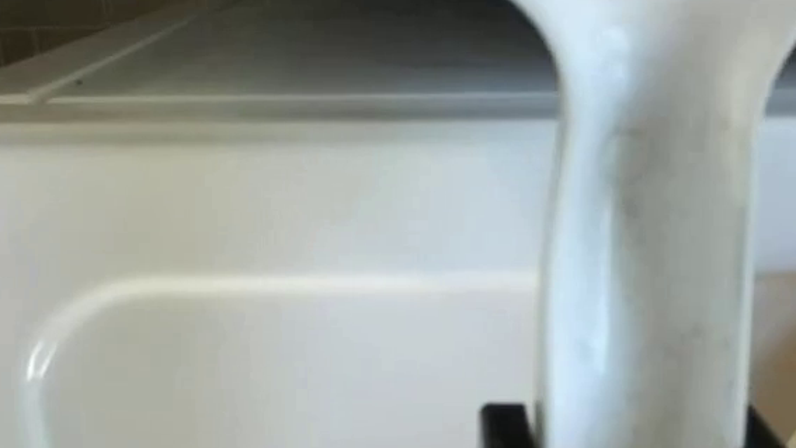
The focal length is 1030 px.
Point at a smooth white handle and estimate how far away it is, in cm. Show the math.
Pixel: (666, 62)
Endpoints: (542, 325), (747, 348)
Size in the image = sqrt((747 - 542)**2 + (348 - 325)**2) = 206 px
True size ~ 3.2 cm
Distance from the camera = focal length * true size / size in the image = 1030 * 3.2 / 206 = 16.0 cm
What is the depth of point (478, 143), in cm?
24.2
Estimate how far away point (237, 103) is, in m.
0.267
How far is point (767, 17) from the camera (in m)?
0.154
